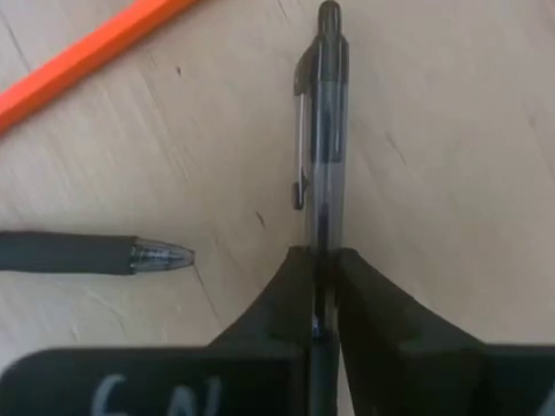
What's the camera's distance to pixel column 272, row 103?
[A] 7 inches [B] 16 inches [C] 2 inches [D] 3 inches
D
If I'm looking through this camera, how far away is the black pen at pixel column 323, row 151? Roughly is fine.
3 inches
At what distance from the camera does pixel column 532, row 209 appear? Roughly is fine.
3 inches
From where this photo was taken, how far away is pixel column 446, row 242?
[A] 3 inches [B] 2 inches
A
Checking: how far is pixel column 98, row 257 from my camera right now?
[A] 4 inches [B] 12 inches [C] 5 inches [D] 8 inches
A
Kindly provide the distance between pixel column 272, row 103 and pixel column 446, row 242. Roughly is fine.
2 inches
